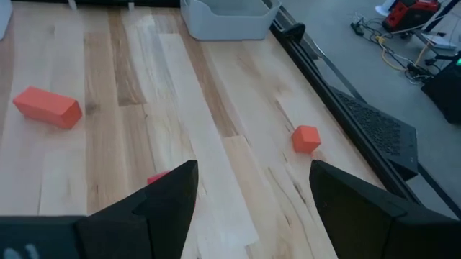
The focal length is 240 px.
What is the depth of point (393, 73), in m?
2.347
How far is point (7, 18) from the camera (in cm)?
39.7
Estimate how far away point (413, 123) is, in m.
1.915
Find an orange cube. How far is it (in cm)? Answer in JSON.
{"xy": [307, 138], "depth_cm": 34.7}
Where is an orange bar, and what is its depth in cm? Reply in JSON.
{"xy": [47, 106], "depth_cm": 28.4}
